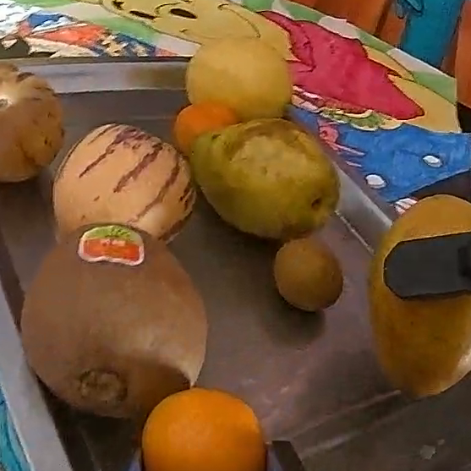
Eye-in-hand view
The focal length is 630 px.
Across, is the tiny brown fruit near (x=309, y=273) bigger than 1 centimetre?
yes
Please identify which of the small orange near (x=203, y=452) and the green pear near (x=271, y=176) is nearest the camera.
the small orange
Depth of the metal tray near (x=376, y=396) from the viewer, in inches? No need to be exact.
9 inches
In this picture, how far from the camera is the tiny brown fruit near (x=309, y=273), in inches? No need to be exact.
9 inches
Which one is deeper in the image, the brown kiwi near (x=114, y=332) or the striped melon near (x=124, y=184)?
the striped melon
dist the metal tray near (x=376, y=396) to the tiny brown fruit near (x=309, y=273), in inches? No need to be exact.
2 inches
